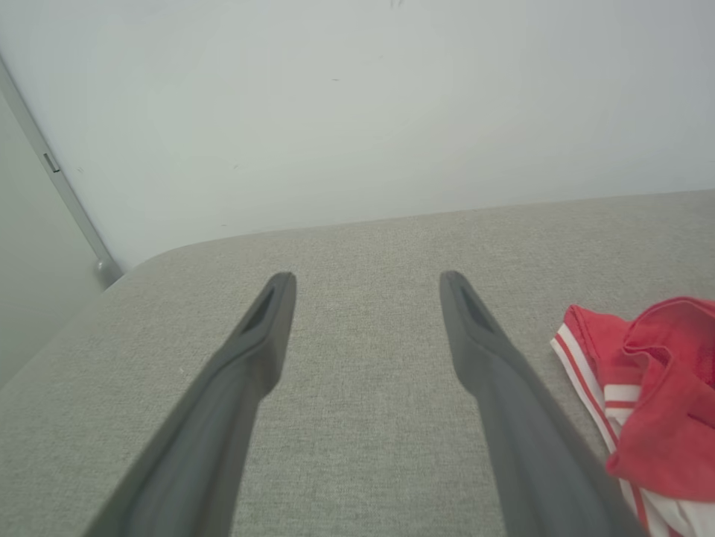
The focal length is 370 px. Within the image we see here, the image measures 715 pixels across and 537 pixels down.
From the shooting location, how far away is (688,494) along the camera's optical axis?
0.14 m

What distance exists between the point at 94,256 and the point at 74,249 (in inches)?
1.93

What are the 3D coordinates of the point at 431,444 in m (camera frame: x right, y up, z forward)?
(0.042, -0.099, 0.204)

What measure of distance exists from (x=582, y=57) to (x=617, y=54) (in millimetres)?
51

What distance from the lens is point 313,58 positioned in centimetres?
56.2

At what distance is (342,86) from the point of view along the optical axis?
1.898 ft

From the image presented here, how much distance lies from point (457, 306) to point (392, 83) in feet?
1.86

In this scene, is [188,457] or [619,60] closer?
[188,457]

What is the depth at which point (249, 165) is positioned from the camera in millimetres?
673

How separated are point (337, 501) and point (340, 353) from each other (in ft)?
0.33

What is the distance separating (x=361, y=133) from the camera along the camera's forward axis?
61.4 centimetres

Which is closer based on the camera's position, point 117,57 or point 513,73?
point 513,73

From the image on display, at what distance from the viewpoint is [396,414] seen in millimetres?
223

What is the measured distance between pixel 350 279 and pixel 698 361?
26.1 centimetres

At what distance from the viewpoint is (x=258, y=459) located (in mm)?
216

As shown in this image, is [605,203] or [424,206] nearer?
[605,203]

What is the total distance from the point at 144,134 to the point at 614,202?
0.76 m

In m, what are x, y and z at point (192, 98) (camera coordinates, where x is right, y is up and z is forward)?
(-0.280, 0.289, 0.620)

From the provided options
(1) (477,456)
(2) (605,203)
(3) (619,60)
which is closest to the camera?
(1) (477,456)

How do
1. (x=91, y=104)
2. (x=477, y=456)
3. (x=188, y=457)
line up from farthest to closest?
(x=91, y=104) > (x=477, y=456) > (x=188, y=457)

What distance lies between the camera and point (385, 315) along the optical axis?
300 mm

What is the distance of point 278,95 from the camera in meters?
0.60

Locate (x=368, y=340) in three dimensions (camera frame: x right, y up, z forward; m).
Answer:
(0.009, -0.055, 0.278)
